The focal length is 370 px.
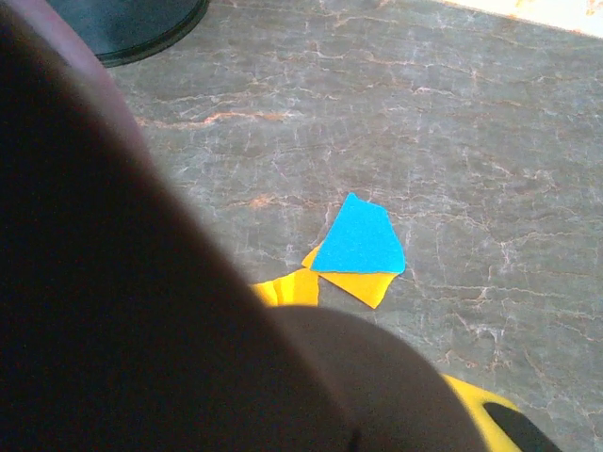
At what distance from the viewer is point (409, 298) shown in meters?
0.280

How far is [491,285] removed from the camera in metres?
0.283

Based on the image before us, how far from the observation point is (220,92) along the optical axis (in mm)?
390

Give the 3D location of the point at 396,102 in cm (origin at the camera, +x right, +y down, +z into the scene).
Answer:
(9.3, -12.3, 37.4)

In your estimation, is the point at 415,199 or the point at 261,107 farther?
the point at 261,107

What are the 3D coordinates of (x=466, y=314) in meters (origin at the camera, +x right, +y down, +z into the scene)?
(0.121, 0.068, 0.274)

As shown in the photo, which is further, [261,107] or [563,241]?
[261,107]

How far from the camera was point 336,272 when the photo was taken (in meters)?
0.292

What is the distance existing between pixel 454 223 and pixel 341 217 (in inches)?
3.73

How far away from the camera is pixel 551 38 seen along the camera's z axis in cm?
41.0

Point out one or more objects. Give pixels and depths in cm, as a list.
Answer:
- paper scraps (357, 241): 30.4 cm

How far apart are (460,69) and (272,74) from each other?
202mm

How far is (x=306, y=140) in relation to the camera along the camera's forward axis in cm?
35.5

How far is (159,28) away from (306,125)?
209mm

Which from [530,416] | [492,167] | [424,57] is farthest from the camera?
[424,57]

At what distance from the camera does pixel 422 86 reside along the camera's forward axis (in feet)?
1.258

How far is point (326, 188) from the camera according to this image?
0.329 m

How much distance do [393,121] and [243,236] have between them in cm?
18.6
